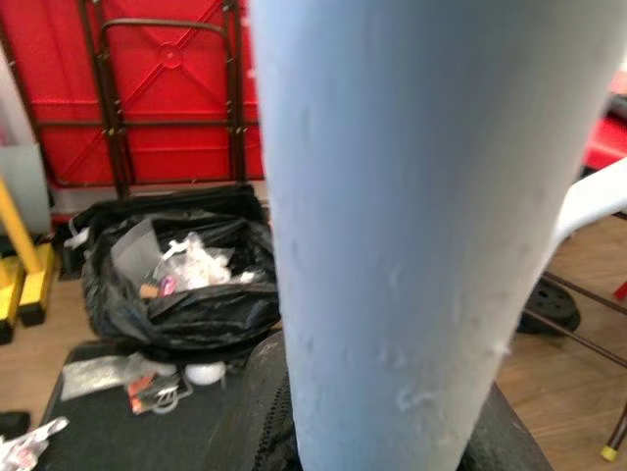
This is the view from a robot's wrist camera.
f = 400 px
[INFO] the white broom handle at column 393, row 226 depth value: 43 mm.
[INFO] depth offset the spot at column 85, row 25 relative to the spot at column 546, row 25: 997 mm.
[INFO] d(the white broom handle at column 393, row 226, the spot at column 207, row 312): 976 mm.
[INFO] camera-to-spot at column 163, row 295 distance: 924 mm.
[INFO] camera-to-spot at column 56, row 42 distance: 1059 mm.
[INFO] estimated depth of the spot at column 109, row 238: 1006 mm.
[INFO] the spot at column 207, row 312 depth from viewpoint: 961 mm.
